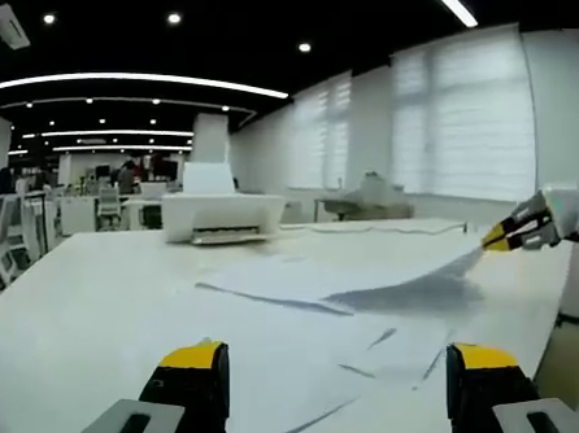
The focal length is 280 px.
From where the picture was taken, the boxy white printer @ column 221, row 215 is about 0.89 m away.
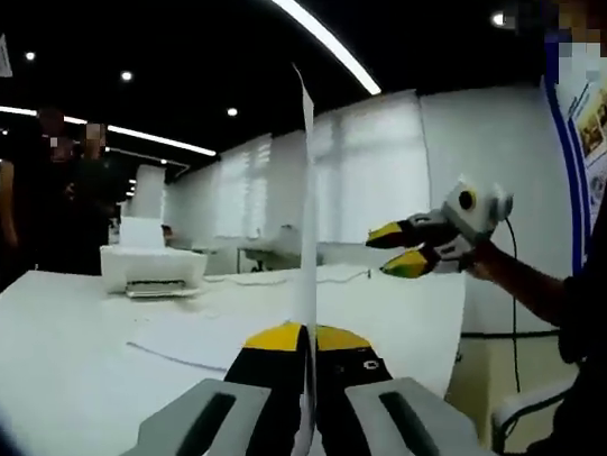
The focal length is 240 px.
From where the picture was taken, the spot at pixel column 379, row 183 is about 2.53 m away.
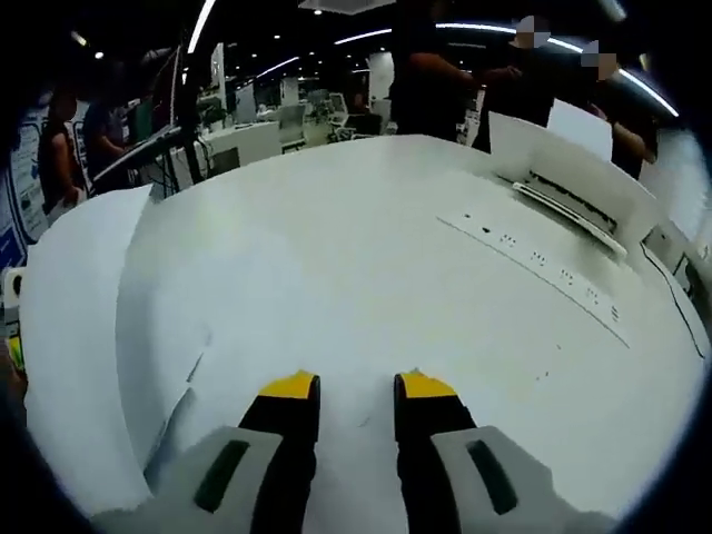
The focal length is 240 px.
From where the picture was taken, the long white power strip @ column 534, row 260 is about 0.20 m away.
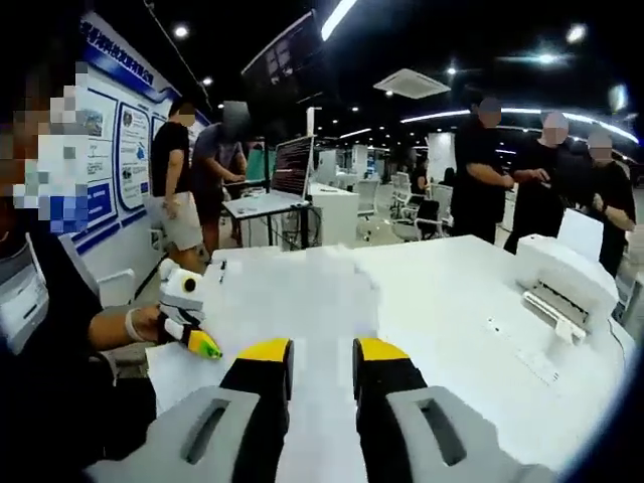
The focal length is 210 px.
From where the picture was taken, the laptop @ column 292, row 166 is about 0.79 m away.
